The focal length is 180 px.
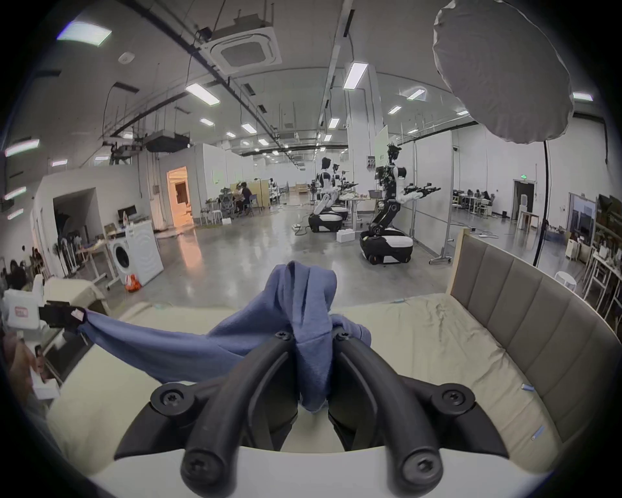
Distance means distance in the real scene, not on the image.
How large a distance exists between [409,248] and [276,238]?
250.2 cm

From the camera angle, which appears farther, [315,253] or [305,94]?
[305,94]

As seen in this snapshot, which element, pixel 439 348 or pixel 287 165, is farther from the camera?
pixel 287 165

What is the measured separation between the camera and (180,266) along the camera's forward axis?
2582mm

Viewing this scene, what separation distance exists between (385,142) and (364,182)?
2.59 metres

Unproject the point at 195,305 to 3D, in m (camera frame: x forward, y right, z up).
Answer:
(1.632, -1.203, -0.593)

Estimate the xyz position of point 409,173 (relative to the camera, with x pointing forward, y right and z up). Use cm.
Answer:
(284.5, 178.7, 136.2)

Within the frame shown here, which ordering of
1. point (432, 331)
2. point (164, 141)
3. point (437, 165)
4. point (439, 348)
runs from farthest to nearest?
point (164, 141) → point (437, 165) → point (432, 331) → point (439, 348)

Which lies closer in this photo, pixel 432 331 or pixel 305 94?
pixel 432 331

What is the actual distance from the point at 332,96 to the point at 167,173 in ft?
23.10

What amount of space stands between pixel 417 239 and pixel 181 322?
3.38m

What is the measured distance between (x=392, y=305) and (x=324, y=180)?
316.8 centimetres

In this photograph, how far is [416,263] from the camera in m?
2.23

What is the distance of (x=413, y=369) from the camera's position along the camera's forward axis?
0.48m

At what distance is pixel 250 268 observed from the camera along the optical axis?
2.48m

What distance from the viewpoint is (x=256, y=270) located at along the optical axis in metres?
2.40

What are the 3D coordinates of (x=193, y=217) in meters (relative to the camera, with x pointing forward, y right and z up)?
(6.292, -4.657, 1.258)

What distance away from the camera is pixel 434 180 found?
2.16m

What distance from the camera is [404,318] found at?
2.403 feet

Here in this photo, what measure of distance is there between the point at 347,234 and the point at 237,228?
10.368 feet

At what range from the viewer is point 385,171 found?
2.05 m

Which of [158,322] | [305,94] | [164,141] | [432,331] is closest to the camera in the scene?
[432,331]

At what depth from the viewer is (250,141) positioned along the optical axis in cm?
688.5
